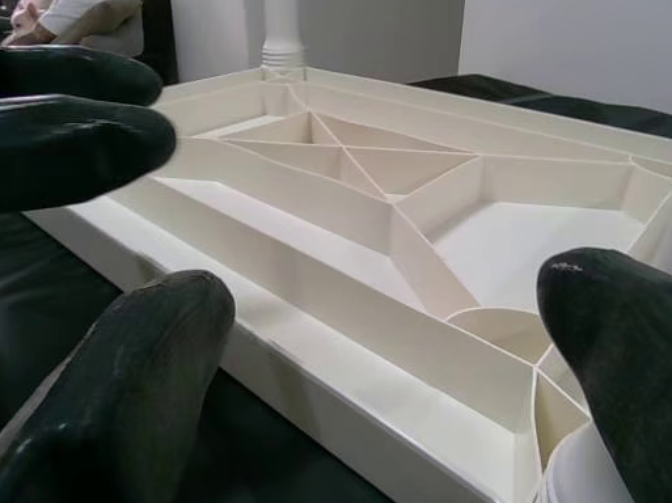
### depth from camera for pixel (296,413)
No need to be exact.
Close to 202 mm.

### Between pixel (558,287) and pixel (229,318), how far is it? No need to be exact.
About 62 mm apart.

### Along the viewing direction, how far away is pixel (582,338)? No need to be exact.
I'd say 88 mm.

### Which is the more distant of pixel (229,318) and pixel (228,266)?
That's pixel (228,266).

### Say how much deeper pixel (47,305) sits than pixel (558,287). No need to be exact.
Approximately 193 mm.

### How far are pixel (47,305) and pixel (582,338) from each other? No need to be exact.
It's about 280 mm.

